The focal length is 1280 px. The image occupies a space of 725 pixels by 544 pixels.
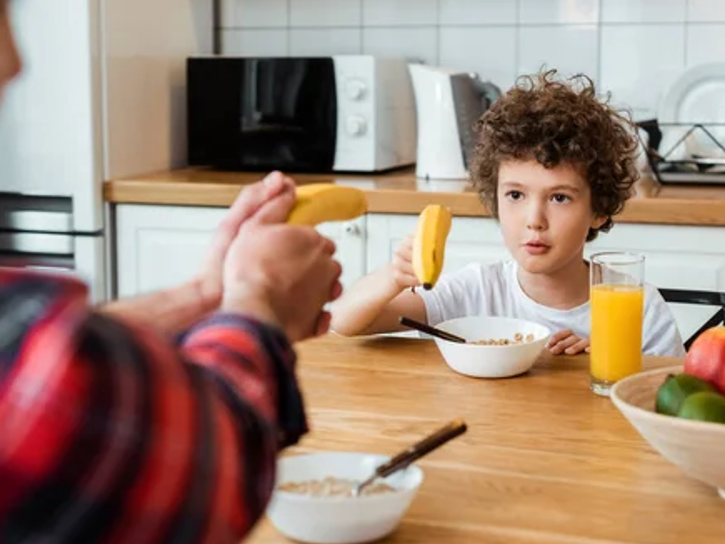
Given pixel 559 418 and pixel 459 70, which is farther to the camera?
pixel 459 70

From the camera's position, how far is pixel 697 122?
314cm

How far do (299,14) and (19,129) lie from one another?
895 mm

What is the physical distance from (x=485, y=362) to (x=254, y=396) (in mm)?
918

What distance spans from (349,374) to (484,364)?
6.9 inches

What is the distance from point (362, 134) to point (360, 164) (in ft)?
0.24

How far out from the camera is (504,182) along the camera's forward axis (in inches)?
80.4

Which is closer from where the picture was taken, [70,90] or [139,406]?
[139,406]

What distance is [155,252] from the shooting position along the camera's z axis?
120 inches

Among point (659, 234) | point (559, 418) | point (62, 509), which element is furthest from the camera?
point (659, 234)

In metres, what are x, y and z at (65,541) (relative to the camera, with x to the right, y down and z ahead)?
(-0.12, 0.11, 0.54)

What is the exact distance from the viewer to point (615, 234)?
2697mm

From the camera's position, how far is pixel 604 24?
329 centimetres

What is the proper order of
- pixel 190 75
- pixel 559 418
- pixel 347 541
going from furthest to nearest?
1. pixel 190 75
2. pixel 559 418
3. pixel 347 541

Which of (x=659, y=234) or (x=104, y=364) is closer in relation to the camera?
(x=104, y=364)

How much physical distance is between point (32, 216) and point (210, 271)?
2.12 meters

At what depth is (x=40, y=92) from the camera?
304 cm

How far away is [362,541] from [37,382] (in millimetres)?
571

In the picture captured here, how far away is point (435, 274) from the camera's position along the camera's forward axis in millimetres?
1602

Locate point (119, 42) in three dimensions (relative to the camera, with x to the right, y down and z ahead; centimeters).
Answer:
(-59, -56, 310)

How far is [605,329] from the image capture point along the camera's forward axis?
5.09 ft

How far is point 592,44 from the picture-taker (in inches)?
130

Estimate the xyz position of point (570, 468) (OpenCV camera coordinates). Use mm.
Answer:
(202, 190, 1254)
